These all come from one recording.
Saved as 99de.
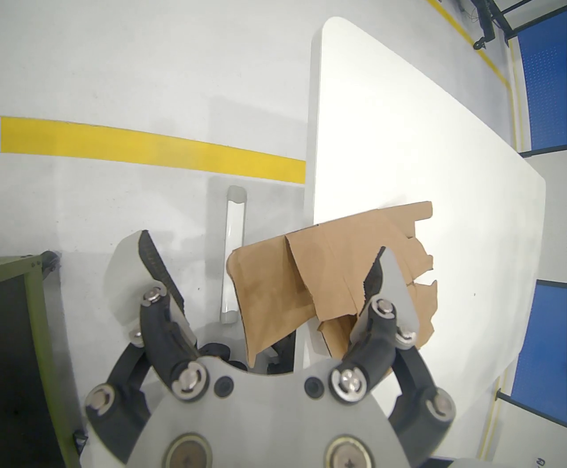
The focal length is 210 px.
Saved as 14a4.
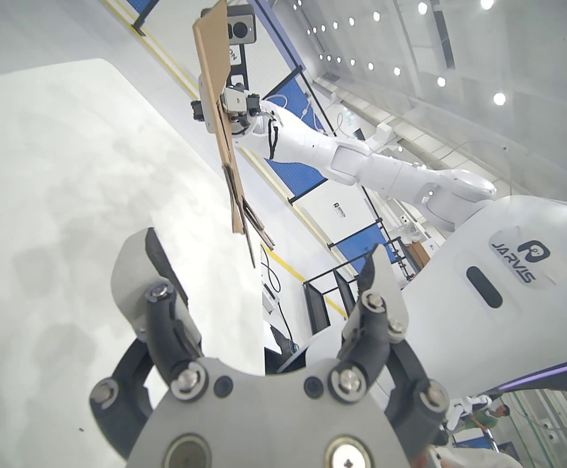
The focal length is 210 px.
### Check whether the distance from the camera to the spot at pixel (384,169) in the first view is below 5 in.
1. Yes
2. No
2.

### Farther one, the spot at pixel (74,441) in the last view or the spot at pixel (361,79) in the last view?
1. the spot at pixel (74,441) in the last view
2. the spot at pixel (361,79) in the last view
2.

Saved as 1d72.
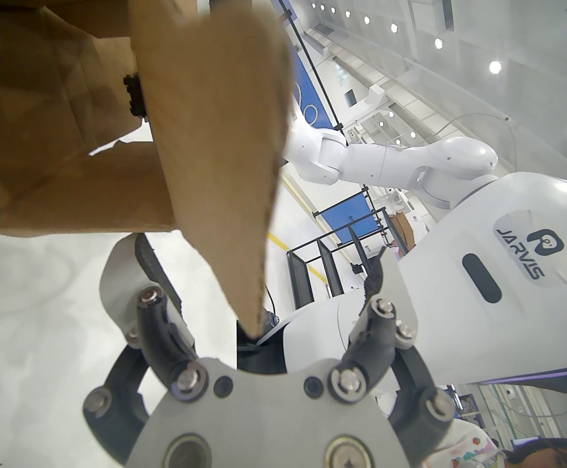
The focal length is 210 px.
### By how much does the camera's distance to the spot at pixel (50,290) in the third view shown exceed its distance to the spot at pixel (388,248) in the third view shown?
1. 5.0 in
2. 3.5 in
2.

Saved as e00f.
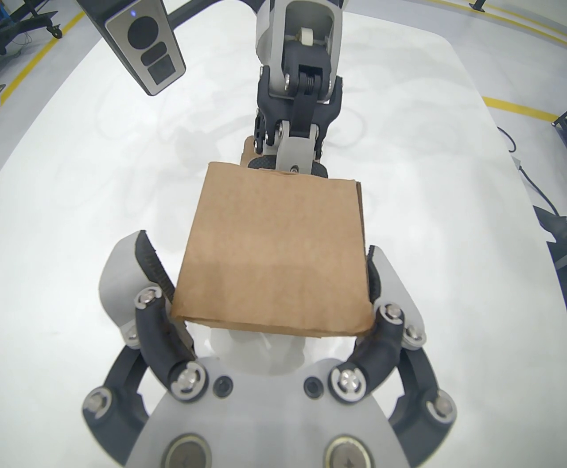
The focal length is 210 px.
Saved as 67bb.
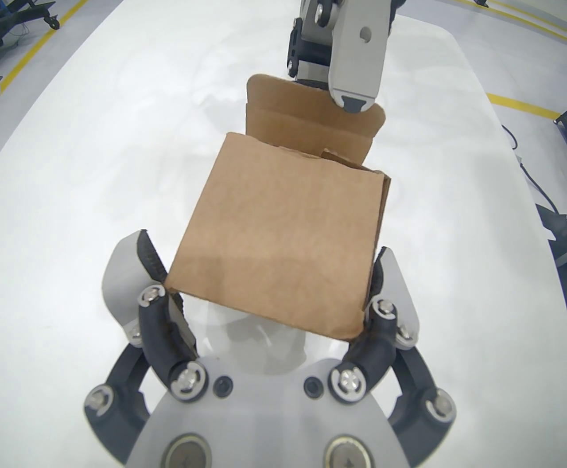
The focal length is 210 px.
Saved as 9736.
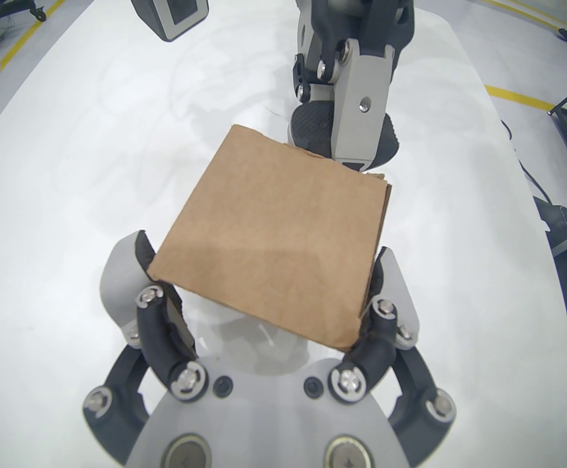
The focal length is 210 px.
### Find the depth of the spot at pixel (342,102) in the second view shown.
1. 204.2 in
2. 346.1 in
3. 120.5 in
1.

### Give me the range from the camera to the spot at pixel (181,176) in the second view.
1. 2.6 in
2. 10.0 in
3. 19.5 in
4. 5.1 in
3.

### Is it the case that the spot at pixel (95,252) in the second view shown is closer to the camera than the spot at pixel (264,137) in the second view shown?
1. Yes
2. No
1.

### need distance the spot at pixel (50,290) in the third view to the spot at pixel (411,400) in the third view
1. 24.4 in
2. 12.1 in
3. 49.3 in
2.

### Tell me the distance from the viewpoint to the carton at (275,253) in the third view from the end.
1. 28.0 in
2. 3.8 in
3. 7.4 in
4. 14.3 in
2.

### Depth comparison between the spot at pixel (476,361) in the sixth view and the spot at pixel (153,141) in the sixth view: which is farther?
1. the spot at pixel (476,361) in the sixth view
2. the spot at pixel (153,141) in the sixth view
2.

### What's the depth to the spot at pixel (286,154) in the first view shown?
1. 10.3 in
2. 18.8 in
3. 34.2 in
3.

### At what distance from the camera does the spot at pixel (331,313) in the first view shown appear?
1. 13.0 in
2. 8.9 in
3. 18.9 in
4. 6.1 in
4.

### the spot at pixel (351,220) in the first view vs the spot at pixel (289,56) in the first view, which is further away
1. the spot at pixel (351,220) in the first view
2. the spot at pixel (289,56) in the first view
2.

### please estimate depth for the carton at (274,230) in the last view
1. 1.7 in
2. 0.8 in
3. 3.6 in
3.

